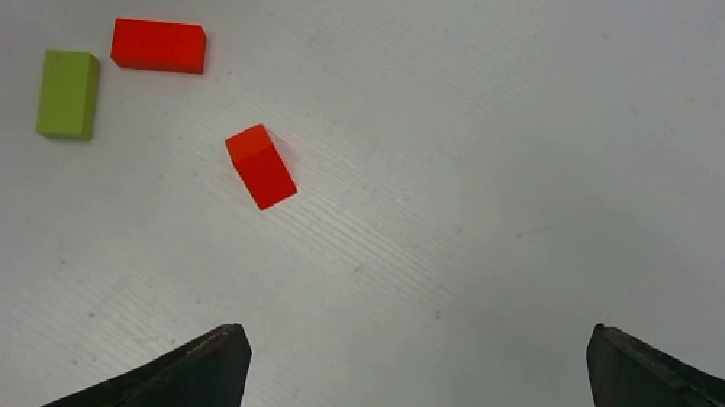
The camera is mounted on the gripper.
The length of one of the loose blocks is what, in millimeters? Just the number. 45
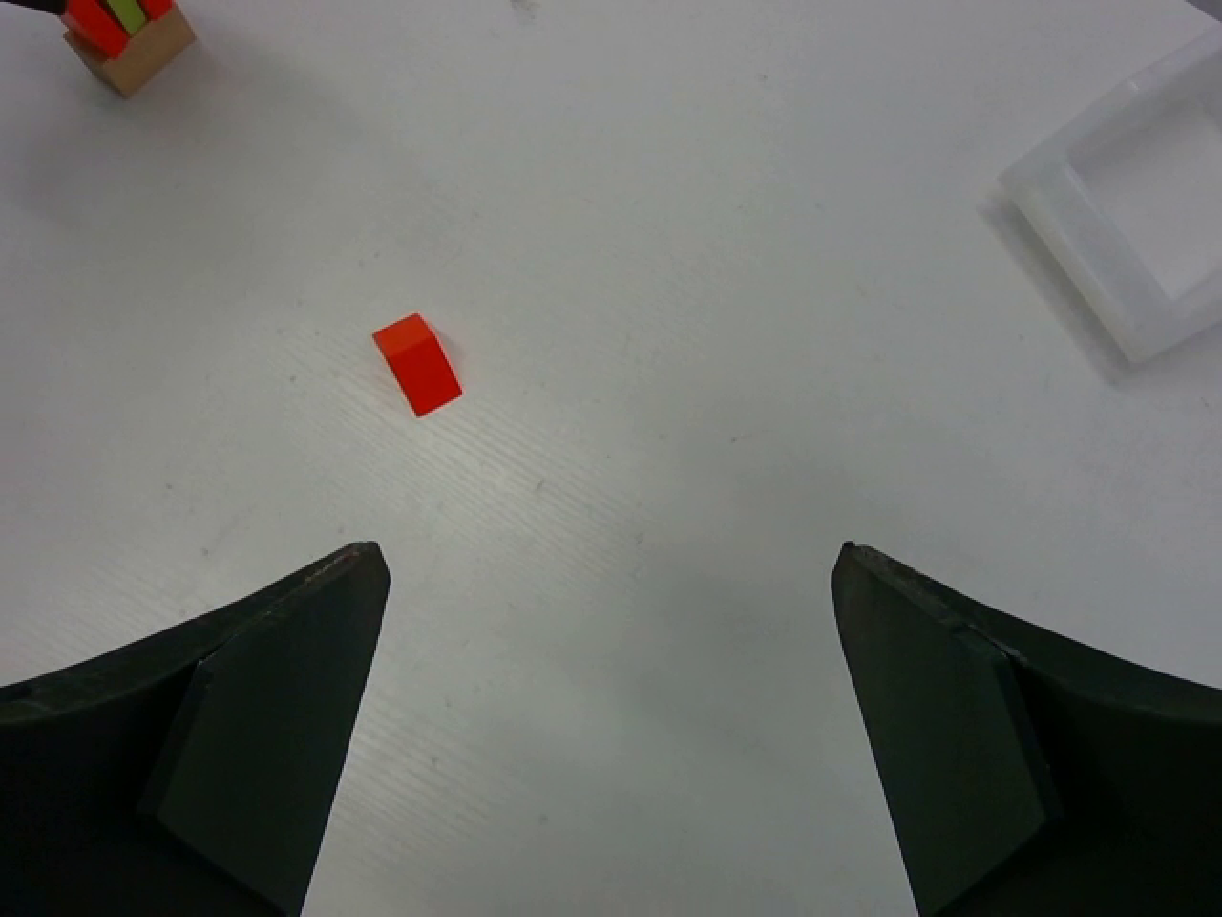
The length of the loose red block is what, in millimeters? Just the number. 47
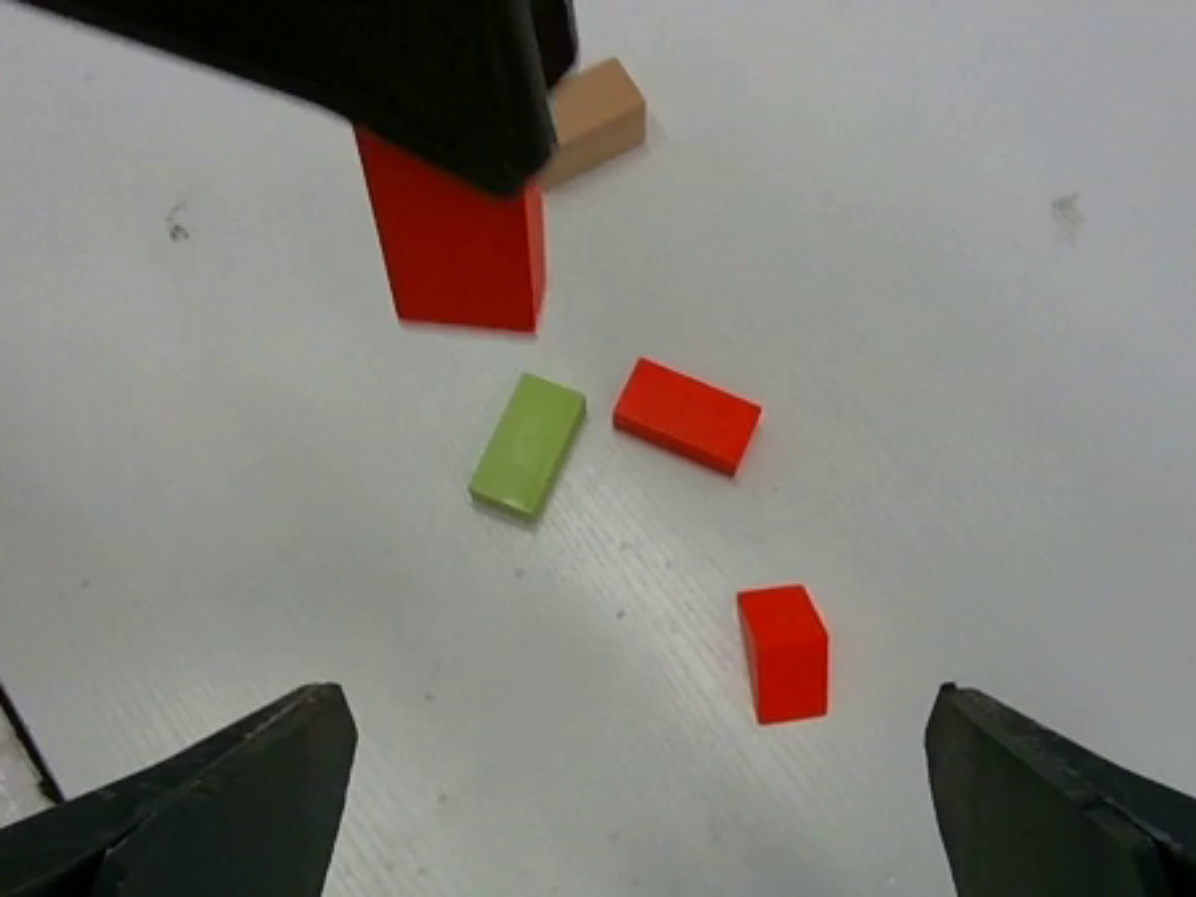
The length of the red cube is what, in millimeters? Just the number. 47
